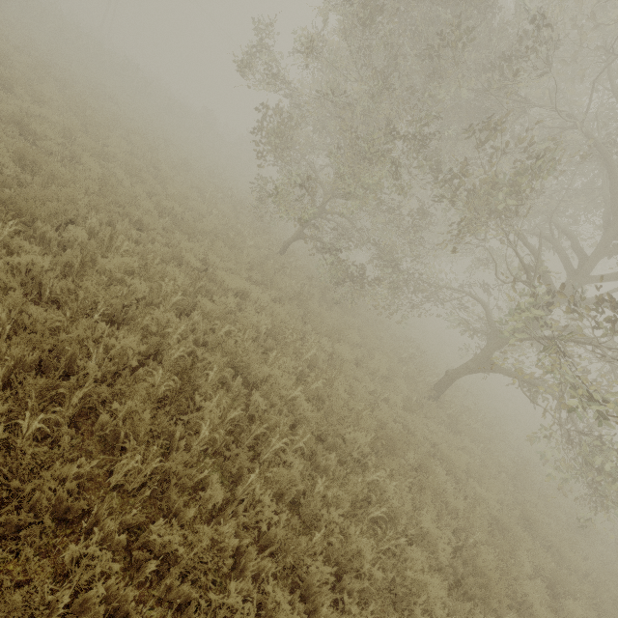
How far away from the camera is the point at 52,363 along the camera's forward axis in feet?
13.3

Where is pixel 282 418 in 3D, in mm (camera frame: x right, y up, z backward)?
(-468, -1930, -5441)

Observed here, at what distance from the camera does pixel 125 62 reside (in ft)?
91.1

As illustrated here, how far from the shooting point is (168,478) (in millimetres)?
3568

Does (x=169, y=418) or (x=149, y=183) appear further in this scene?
(x=149, y=183)

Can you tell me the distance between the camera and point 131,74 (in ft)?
87.6

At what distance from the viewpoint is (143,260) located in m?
6.76

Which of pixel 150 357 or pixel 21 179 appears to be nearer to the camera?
pixel 150 357

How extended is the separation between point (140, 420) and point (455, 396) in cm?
1242

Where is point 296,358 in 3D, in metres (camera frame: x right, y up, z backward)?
(-0.30, -1.23, -7.62)

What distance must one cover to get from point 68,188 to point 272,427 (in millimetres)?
6487

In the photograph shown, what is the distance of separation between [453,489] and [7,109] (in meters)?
15.7

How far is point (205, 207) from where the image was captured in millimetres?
11453

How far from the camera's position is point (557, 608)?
241 inches

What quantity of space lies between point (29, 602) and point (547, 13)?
1056 centimetres

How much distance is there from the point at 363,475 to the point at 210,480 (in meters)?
2.83

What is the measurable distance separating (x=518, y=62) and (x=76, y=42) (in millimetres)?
29320

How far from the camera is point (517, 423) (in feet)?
52.4

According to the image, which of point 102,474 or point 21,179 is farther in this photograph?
point 21,179

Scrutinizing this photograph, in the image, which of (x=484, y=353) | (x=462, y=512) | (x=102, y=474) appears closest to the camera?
(x=102, y=474)

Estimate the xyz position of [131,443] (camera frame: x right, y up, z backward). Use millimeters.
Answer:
(-1874, -1424, -3268)

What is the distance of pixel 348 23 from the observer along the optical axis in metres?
7.80

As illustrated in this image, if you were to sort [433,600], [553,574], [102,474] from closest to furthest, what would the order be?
[102,474] → [433,600] → [553,574]
